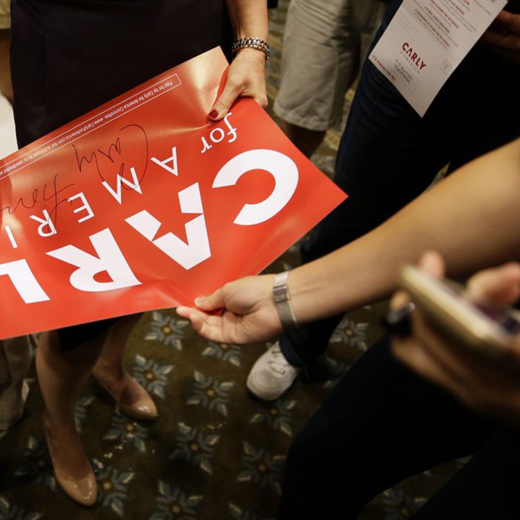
From the viewpoint of this photo, the white sneaker is 182 centimeters away.
The camera depth at the beige high heel shoe @ (71, 486) is 164 centimeters.
Looking through the camera, the point at (416, 409) is about 110 centimeters away.
The point at (115, 151) appears at a camera distance of 118 centimeters.
The camera sees the point at (384, 245) at a depth of 101 centimeters.
